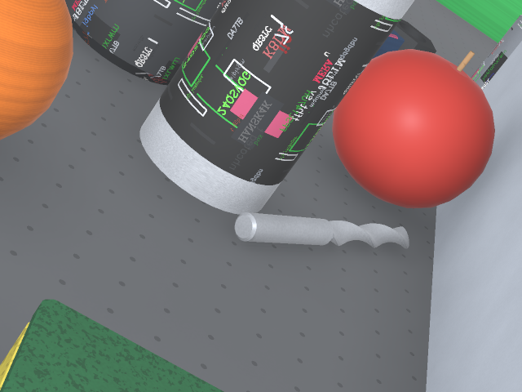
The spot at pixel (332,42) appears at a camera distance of 346 millimeters.
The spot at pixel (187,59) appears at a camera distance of 375 millimeters.
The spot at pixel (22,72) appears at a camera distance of 279 millimeters.
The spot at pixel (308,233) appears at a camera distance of 385 millimeters.
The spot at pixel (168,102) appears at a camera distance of 374 millimeters.
